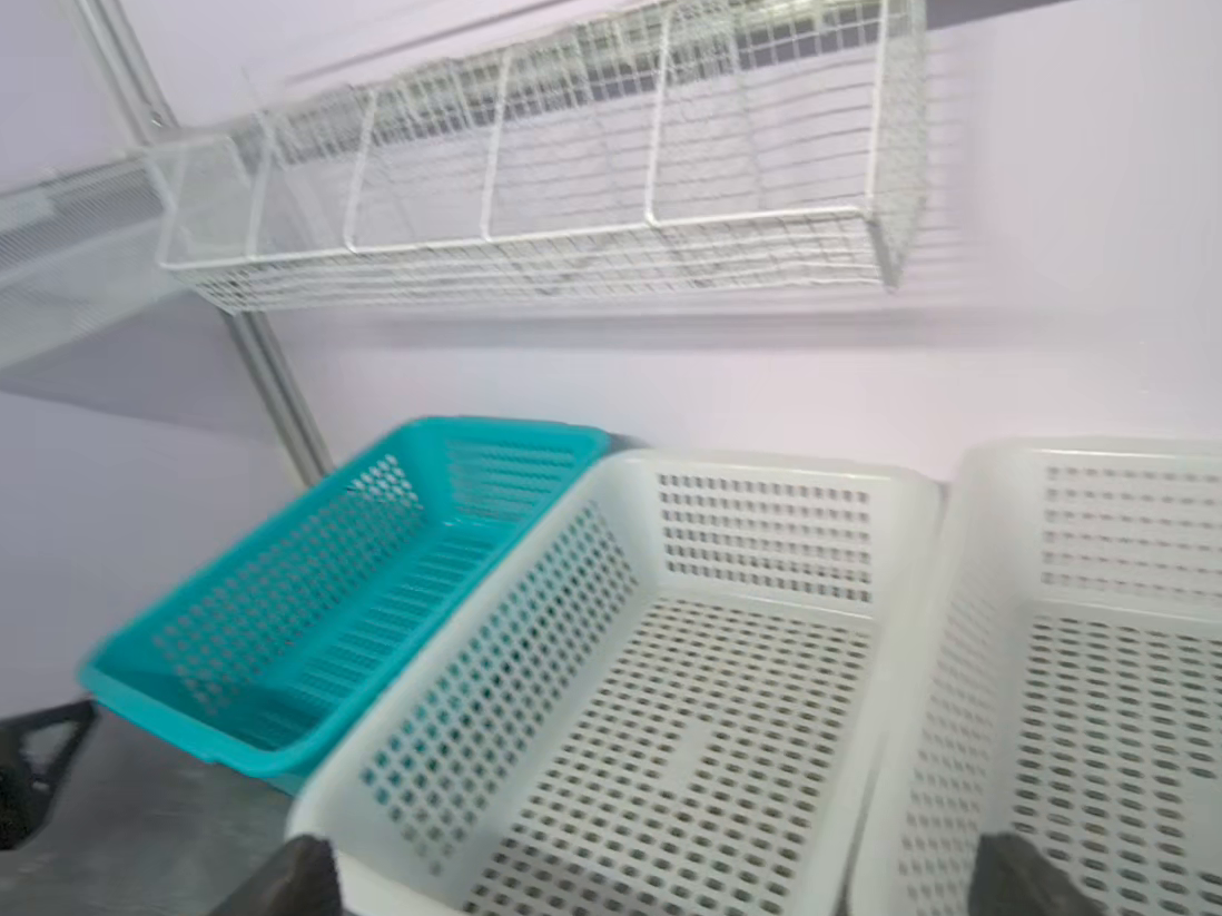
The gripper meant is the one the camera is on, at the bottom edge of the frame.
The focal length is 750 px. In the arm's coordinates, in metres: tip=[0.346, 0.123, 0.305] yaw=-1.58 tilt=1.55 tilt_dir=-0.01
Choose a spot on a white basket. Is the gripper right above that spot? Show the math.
White basket: at (585, 806)
Going straight down, the gripper lands: below the image
Gap right in the image: about -0.100 m
Gap up in the image: about 0.246 m
Image right, in the arm's axes = (cos(yaw), sin(yaw)) = (cos(-1.58), sin(-1.58)) = (-0.009, -1.000)
Image up, in the arm's axes = (-sin(yaw), cos(yaw)) = (1.000, -0.009)
Move = gap right * image right + gap up * image up = -0.100 * (-0.009, -1.000) + 0.246 * (1.000, -0.009) = (0.247, 0.098) m
Goal = tip + move = (0.346, 0.123) + (0.247, 0.098) = (0.593, 0.221) m
Distance to move = sqrt(0.247^2 + 0.098^2) = 0.266 m
Lined up (within 0.02 m)? 0.266 >= 0.02, so no
